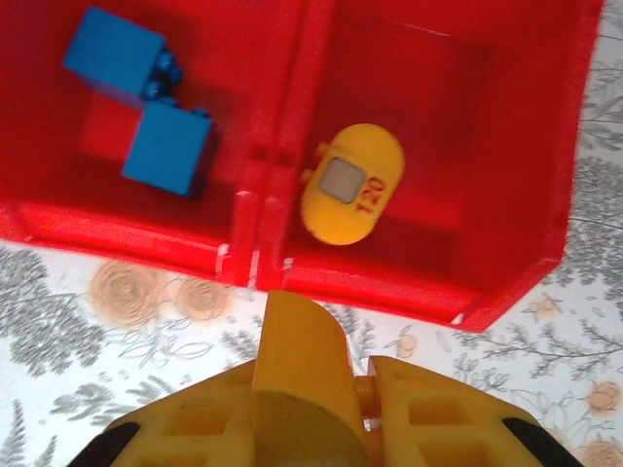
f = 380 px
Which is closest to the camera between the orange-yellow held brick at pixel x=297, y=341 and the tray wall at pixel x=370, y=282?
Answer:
The orange-yellow held brick is closer to the camera.
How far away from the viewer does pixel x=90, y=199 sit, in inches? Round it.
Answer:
It's roughly 8in from the lens.
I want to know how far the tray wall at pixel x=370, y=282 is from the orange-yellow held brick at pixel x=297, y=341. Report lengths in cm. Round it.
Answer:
~11cm
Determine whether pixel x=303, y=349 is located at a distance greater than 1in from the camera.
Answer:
Yes
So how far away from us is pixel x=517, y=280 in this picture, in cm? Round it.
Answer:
Close to 16cm.
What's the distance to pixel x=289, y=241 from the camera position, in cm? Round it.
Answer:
I'd estimate 19cm.
